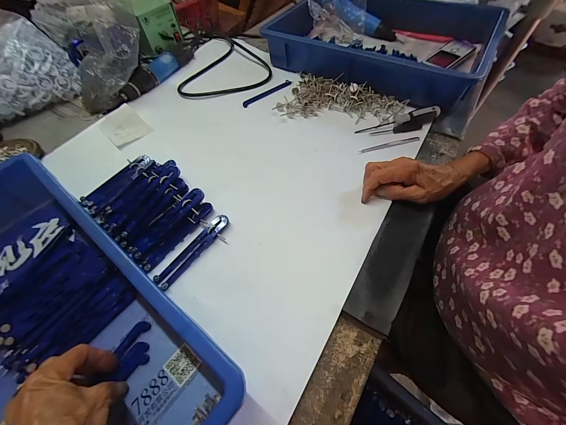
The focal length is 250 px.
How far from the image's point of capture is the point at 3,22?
52.8 centimetres

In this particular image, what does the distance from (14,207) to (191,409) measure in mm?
405

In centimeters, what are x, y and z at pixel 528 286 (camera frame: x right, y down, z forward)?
(20.3, 6.1, 20.4)

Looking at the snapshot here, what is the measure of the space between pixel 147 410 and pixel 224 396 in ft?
0.373

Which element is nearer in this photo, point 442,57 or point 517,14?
point 442,57

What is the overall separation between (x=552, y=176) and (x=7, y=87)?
0.862m

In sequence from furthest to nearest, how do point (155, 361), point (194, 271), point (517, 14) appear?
point (517, 14)
point (194, 271)
point (155, 361)

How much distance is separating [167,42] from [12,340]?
0.685 meters

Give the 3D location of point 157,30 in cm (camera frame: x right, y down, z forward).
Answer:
(-31.2, -45.1, 61.2)

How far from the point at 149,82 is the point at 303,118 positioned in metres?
0.371

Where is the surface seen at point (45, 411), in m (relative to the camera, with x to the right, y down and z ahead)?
(-0.160, 0.134, 0.167)

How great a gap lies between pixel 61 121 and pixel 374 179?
0.648 metres

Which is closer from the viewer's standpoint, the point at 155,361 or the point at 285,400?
the point at 285,400

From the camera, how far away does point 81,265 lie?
0.995 feet

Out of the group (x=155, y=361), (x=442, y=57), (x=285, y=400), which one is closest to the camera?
(x=285, y=400)

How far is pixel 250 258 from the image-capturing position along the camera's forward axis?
1.057ft

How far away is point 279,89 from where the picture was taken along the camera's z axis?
20.90 inches

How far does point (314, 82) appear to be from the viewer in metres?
0.518

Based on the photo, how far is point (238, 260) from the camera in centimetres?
32.1

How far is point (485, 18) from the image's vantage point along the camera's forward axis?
532mm

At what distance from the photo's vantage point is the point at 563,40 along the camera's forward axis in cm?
179.1

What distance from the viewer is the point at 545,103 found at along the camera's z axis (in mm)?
316

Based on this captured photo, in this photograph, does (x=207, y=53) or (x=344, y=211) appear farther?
(x=207, y=53)
